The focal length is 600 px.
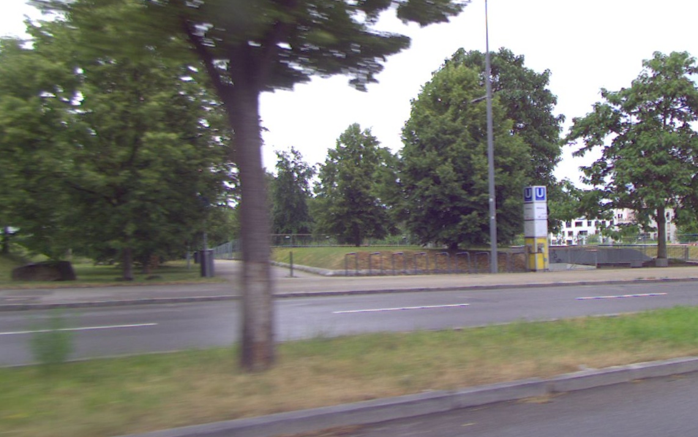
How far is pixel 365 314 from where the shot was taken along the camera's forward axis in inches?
408

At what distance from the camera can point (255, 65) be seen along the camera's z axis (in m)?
5.38

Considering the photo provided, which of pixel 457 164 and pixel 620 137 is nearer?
pixel 457 164

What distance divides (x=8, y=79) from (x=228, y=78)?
44.7 ft

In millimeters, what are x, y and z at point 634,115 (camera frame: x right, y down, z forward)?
(16319, -5682, 32989)

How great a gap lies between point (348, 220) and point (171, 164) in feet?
80.9

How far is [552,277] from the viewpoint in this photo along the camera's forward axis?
1756 centimetres

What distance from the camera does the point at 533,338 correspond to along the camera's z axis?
7123 mm

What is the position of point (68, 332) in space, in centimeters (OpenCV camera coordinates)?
(-261, 103, 597)

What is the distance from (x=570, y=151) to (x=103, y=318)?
27347 millimetres

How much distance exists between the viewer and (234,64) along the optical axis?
5474 millimetres

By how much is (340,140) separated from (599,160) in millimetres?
19267

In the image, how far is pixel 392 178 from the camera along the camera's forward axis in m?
28.7

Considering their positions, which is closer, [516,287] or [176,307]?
[176,307]

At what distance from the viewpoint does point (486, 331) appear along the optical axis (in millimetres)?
7674

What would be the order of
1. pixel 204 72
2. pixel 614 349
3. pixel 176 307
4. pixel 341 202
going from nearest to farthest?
1. pixel 204 72
2. pixel 614 349
3. pixel 176 307
4. pixel 341 202

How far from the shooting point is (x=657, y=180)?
27.4m

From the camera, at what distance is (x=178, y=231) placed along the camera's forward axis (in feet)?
56.4

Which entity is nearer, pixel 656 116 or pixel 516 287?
pixel 516 287

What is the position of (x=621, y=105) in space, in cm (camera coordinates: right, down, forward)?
(1418, -568, 3010)

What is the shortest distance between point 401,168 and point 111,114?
584 inches

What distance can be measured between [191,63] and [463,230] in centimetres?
2158

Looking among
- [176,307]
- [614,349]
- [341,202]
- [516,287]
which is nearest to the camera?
[614,349]
